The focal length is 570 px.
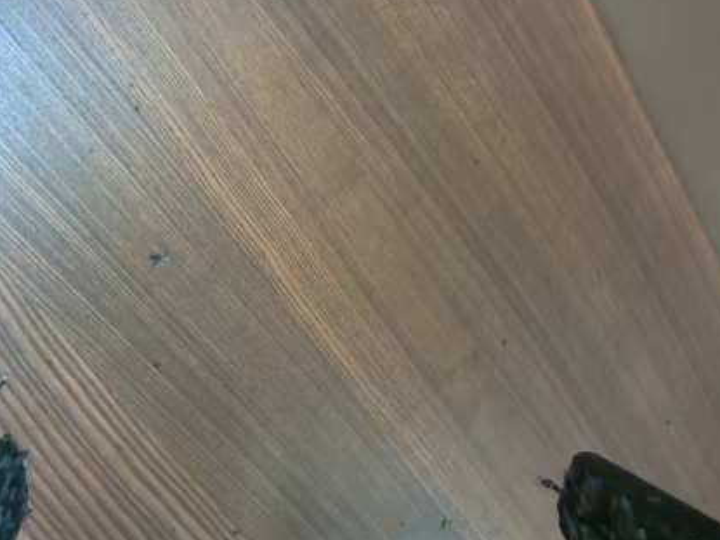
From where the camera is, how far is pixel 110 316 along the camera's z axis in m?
0.321

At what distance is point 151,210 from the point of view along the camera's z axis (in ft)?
1.093

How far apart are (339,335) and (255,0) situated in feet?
0.760

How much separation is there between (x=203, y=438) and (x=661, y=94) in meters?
0.488

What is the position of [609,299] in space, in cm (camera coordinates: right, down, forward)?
(22.1, 2.6, 52.6)

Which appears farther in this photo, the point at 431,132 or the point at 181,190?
the point at 431,132

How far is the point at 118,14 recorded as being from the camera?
0.324m

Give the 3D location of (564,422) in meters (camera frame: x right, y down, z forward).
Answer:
(0.173, 0.131, 0.499)

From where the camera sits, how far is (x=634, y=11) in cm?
50.0

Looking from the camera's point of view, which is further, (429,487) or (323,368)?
(429,487)

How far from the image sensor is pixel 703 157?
1.792ft

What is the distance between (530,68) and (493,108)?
0.054m

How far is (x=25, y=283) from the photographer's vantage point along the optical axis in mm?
299

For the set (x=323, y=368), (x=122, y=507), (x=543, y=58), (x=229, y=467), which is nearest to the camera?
(x=122, y=507)

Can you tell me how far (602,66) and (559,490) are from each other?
1.219 feet

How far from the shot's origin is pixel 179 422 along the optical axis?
0.341 m

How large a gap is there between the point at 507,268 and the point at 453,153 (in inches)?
4.05

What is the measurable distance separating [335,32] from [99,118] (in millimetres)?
174

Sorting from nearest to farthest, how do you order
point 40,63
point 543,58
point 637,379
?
point 40,63, point 543,58, point 637,379

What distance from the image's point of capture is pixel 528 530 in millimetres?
479

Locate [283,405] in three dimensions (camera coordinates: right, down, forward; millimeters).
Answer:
(-52, 91, 375)

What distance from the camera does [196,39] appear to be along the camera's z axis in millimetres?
347

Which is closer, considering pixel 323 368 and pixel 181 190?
pixel 181 190
